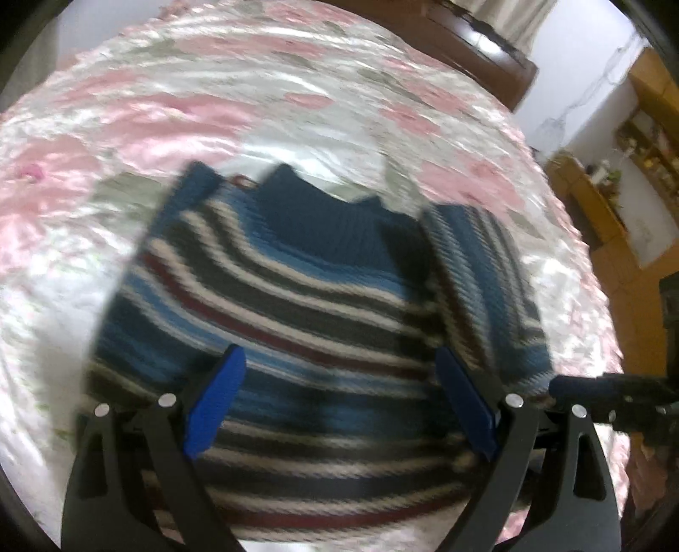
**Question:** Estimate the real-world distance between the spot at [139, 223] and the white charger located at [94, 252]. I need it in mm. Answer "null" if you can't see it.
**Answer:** null

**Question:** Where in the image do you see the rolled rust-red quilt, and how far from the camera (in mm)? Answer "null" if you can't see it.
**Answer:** null

